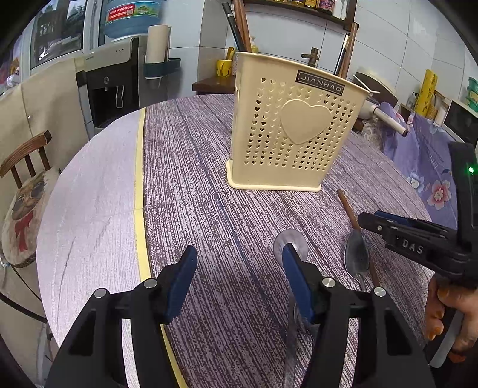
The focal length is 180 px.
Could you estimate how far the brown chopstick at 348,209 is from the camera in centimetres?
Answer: Around 22.1 cm
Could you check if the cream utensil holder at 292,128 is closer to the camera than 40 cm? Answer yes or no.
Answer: Yes
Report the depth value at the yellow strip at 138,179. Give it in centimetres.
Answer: Around 21.2 cm
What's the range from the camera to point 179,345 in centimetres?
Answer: Around 9.9 cm
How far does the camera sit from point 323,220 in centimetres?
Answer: Around 20.4 cm
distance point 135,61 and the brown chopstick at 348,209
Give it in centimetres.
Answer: Around 78.5 cm
